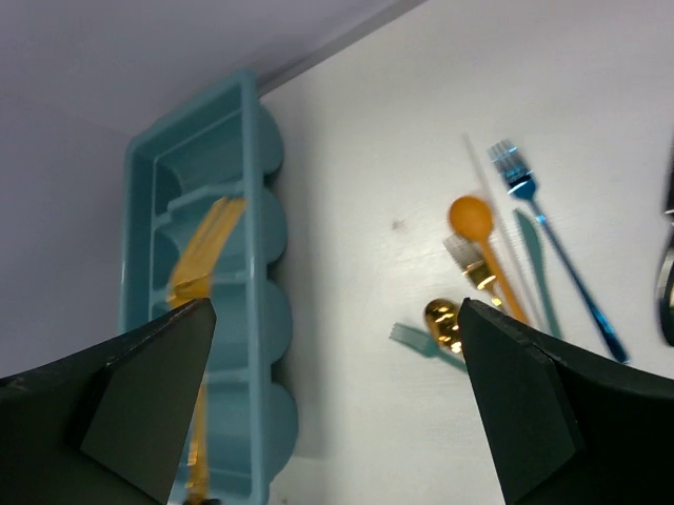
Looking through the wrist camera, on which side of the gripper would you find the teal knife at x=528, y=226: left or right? right
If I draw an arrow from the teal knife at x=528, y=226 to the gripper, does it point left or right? left
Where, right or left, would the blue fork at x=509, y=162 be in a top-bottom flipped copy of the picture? right
